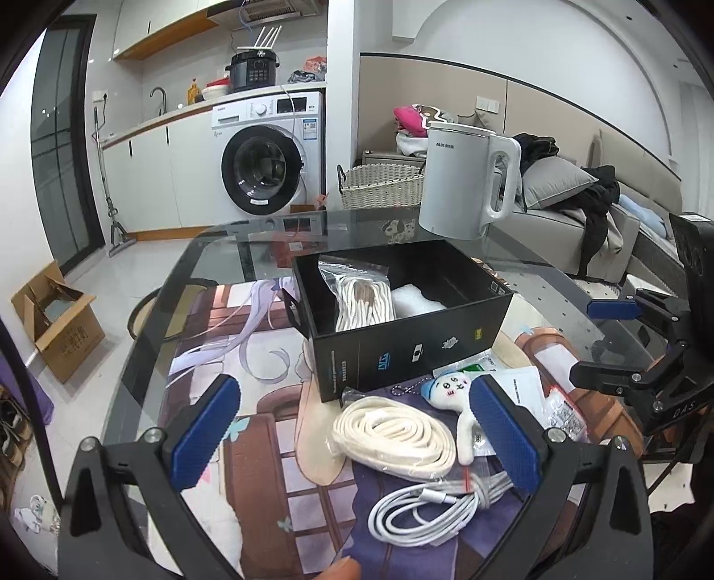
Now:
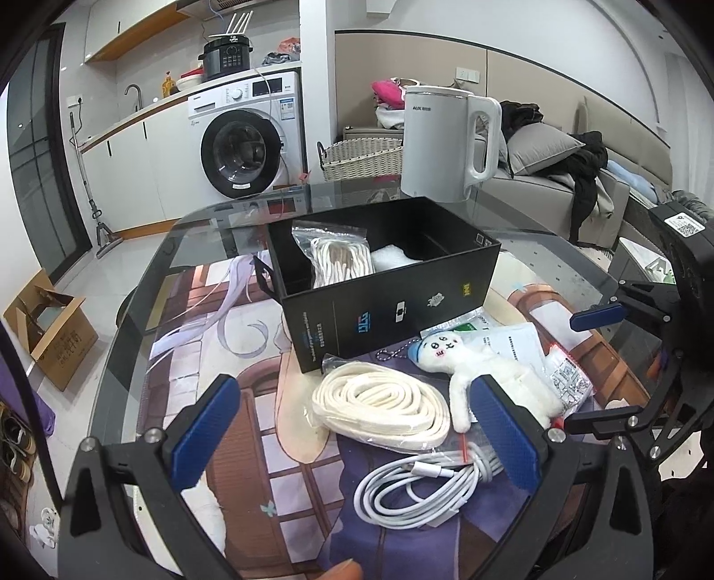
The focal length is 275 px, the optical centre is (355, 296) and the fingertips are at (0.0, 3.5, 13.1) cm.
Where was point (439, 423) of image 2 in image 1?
[446, 456]
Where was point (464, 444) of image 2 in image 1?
[467, 475]
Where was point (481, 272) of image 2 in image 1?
[493, 318]
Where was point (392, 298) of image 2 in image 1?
[410, 340]
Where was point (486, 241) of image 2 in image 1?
[500, 289]
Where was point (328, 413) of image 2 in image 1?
[348, 442]
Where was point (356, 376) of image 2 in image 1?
[373, 410]
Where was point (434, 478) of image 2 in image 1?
[438, 504]
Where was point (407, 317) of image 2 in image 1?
[422, 357]
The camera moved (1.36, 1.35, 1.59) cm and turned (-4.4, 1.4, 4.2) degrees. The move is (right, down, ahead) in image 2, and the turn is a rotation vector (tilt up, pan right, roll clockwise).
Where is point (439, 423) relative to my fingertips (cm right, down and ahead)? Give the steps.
In image 1: (446, 456)
Lens distortion: too large to triangulate
Depth by eye ≈ 14.5 cm
Right of the camera ≈ 5.0 cm
Down from the camera ≈ 7.5 cm
From the fingertips = (right, down, depth) - fingertips = (5.0, 7.5, 14.5) - (0.0, 3.5, 13.1) = (5.0, 4.0, 1.4) cm
Between the fingers? no
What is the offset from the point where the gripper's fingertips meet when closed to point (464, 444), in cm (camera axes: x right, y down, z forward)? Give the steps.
In image 1: (467, 475)
Lens distortion: too large to triangulate
Depth by eye ≈ 12.9 cm
Right of the camera ≈ 6.1 cm
Down from the camera ≈ 8.3 cm
From the fingertips = (right, down, depth) - fingertips = (6.1, 8.3, 12.9) - (0.0, 3.5, 13.1) = (6.1, 4.8, -0.2) cm
Between the fingers? no
